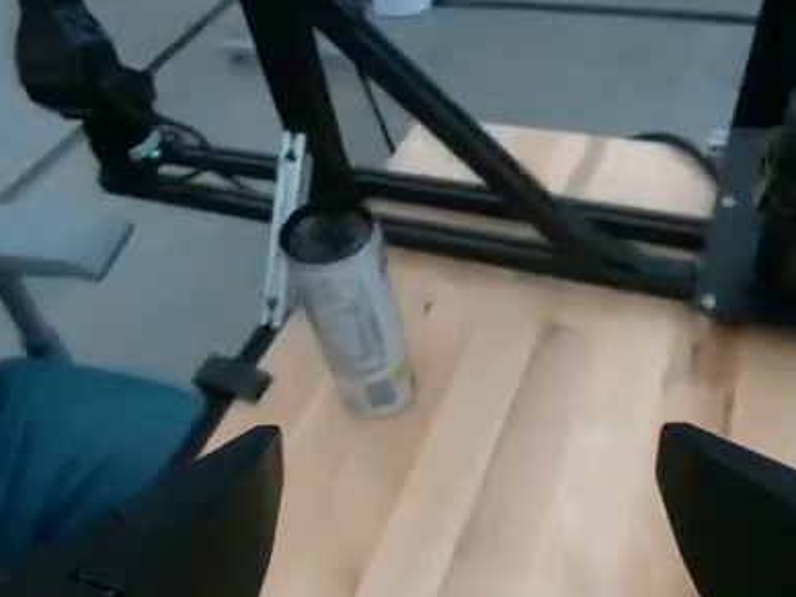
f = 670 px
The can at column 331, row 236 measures 50 mm across.
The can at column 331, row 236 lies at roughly 361 mm from the camera.
